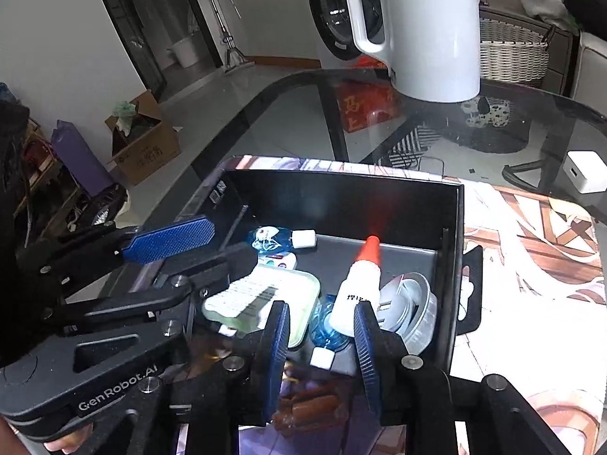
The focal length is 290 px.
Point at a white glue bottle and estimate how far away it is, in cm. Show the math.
Location: (360, 285)
Opposite edges: (345, 279), (379, 293)
Size in pixels = √((379 - 345)² + (293 - 279)²) = 37 px
Physical size ≈ 2.3 cm
Depth = focal length · physical size / size in pixels = 290 · 2.3 / 37 = 18.0 cm
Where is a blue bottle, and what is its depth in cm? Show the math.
Location: (267, 239)
Opposite edges: (247, 240), (316, 240)
Size in pixels = 316 - 247 = 69 px
Physical size ≈ 5.7 cm
Depth = focal length · physical size / size in pixels = 290 · 5.7 / 69 = 24.0 cm
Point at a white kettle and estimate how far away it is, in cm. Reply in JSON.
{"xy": [432, 20], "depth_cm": 25.4}
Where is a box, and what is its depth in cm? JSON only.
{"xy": [154, 147], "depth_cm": 119.9}
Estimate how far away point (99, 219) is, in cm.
64.6
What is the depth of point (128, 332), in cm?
7.9
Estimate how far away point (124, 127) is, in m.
1.07
